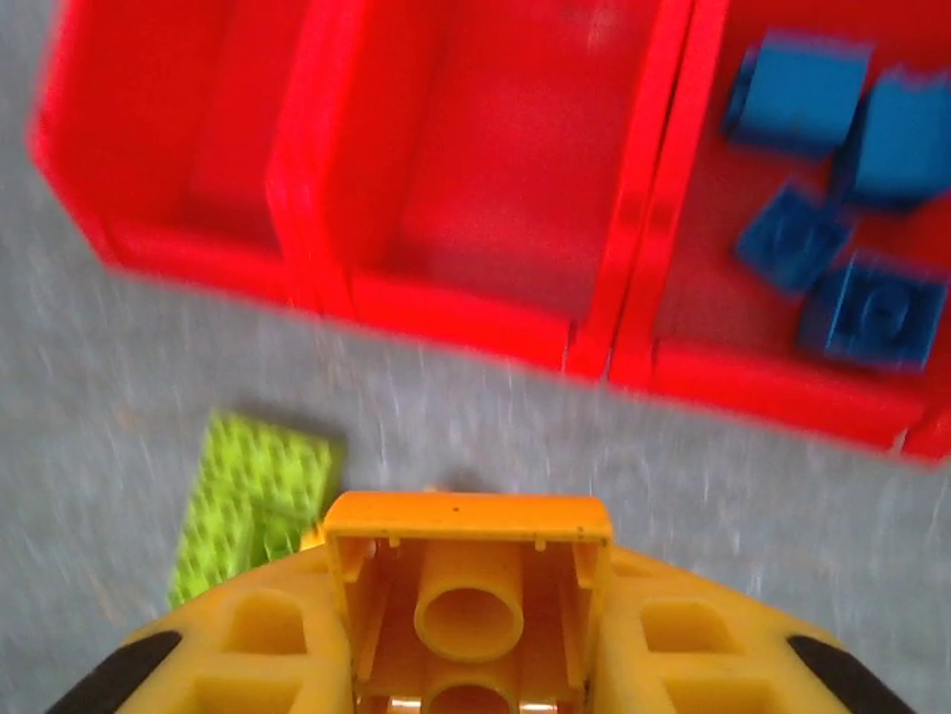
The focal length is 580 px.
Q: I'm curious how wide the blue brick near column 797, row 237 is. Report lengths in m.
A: 0.032 m
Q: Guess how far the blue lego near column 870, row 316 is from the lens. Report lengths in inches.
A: 7.9 in
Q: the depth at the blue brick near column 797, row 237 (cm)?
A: 22.3 cm
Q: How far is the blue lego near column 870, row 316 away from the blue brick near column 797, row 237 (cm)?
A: 4.1 cm
